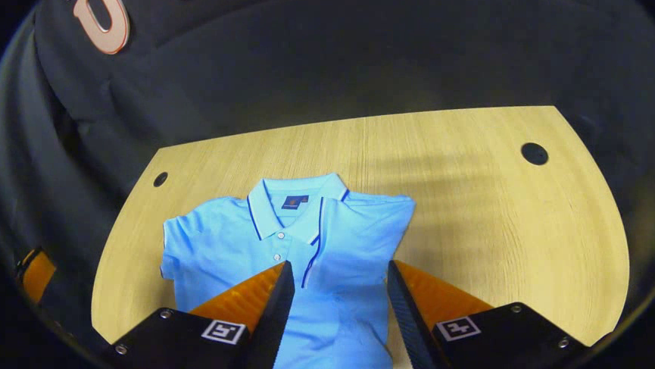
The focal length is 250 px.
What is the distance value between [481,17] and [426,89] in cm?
17.5

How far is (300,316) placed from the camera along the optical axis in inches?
9.84

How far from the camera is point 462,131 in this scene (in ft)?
1.185

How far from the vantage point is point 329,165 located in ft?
1.310

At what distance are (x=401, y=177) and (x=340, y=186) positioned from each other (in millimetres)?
91

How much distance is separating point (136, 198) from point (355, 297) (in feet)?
2.007

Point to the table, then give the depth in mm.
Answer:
[491,217], 259 mm

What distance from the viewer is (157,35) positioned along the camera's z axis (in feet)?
0.893

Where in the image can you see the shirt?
[317,263]

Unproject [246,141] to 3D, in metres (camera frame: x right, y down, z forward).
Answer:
(-0.182, -0.106, 0.513)

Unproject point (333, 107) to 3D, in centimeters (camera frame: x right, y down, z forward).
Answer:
(1.1, -16.0, 42.9)

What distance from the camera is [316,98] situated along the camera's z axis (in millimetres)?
410

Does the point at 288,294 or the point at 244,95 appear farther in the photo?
the point at 244,95

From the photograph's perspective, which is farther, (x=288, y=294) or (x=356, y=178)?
(x=356, y=178)

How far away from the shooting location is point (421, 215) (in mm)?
296

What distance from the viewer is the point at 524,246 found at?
21.9cm

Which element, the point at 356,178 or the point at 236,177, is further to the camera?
the point at 236,177

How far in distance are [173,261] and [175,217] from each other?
0.328ft

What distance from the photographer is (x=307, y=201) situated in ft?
1.176
